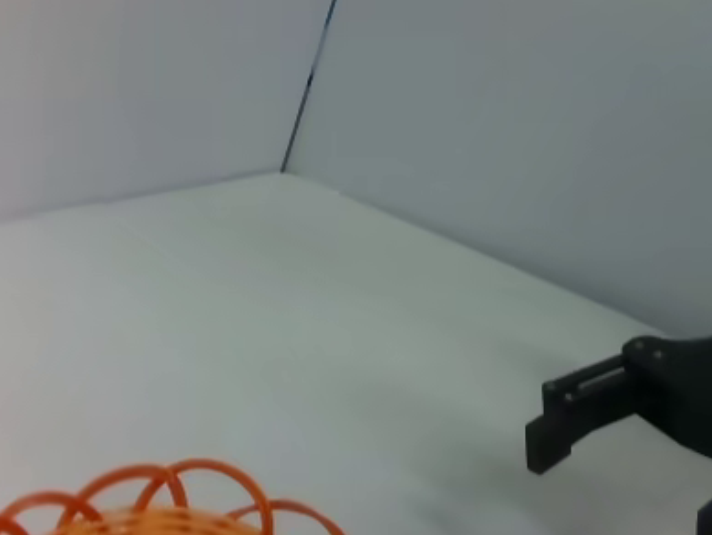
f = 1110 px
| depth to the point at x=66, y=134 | 0.700 meters |
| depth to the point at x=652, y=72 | 0.890 meters |
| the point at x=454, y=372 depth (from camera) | 0.674 meters |
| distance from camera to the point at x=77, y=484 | 0.440 meters |
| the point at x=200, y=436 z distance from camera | 0.507 meters |
